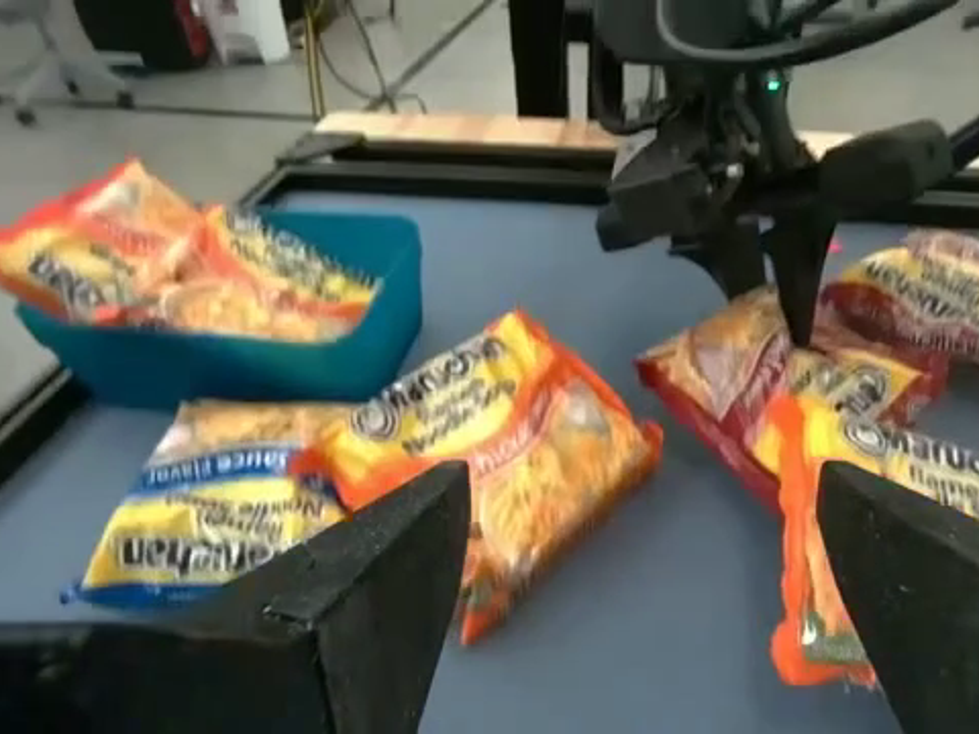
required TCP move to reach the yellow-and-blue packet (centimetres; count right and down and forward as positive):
-16.9, 9.6, 14.7
